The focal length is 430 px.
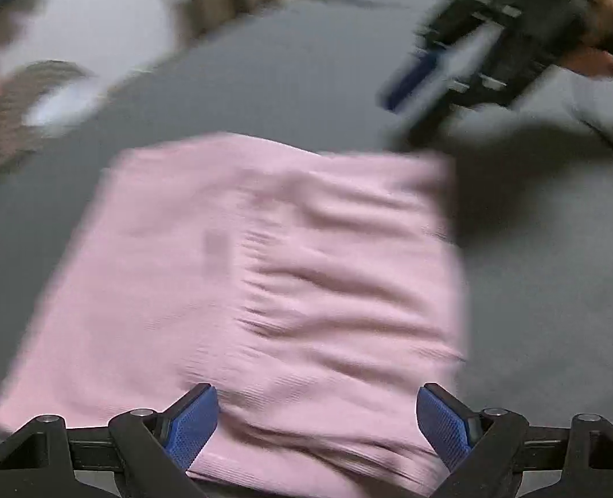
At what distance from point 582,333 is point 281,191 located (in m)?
0.206

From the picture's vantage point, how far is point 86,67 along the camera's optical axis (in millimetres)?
1338

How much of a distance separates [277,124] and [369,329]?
0.209 m

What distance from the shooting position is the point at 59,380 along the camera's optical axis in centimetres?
23.8

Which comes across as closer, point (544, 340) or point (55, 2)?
point (544, 340)

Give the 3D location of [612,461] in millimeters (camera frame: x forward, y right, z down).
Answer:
(67, 65, 43)

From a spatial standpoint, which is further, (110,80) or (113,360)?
(110,80)

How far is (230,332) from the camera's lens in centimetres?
22.9

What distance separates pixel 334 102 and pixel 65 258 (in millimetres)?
260

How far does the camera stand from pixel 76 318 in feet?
0.877

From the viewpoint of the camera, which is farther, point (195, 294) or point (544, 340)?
point (195, 294)

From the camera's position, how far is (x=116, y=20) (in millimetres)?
1301

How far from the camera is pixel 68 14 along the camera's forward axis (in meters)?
1.176

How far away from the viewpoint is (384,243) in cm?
25.3

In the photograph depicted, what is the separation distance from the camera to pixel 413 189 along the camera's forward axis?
28.0 cm

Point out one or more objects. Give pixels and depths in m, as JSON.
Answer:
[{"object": "folded pink ribbed garment", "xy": [260, 292], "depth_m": 0.246}, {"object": "round woven basket", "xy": [31, 103], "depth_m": 1.210}]

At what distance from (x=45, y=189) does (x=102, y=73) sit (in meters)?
1.260

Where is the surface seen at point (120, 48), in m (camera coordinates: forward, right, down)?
(1.378, -0.678, -0.746)
